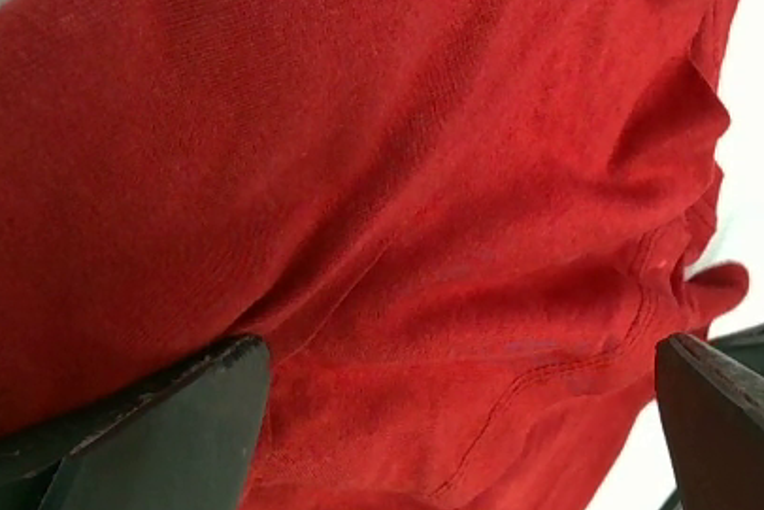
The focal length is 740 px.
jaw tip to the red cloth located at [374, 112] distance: 4.5 centimeters
